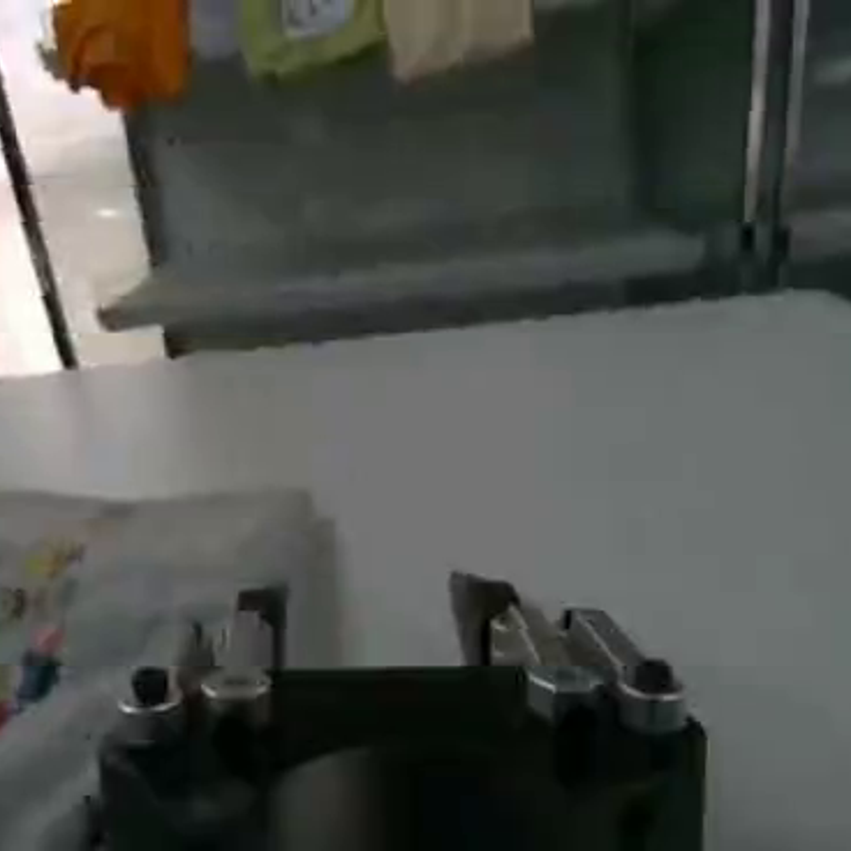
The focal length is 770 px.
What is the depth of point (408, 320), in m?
1.481
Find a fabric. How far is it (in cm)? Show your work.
Location: (299, 42)
Edges: (241, 39), (382, 39)
Apparent size = 382 - 241 = 141 px
Real size ≈ 18.9 cm
Distance = focal length · real size / apparent size = 770 · 18.9 / 141 = 103.2 cm
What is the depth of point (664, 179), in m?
1.298
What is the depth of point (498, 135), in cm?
138.7
